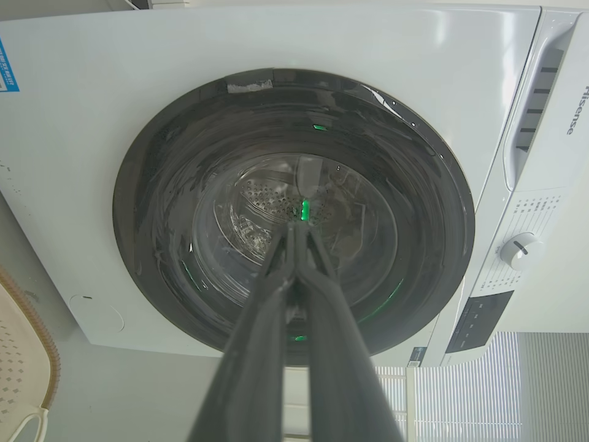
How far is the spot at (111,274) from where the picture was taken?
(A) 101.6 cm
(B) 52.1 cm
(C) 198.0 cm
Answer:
B
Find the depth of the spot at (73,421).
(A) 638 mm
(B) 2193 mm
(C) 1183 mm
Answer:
A
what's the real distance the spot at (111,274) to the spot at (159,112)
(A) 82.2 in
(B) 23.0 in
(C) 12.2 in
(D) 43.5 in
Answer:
C
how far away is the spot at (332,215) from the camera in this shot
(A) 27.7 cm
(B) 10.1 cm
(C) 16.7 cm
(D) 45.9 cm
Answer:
D
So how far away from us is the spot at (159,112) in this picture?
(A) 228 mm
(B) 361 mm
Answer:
B
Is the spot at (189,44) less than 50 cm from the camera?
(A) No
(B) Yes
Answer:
B
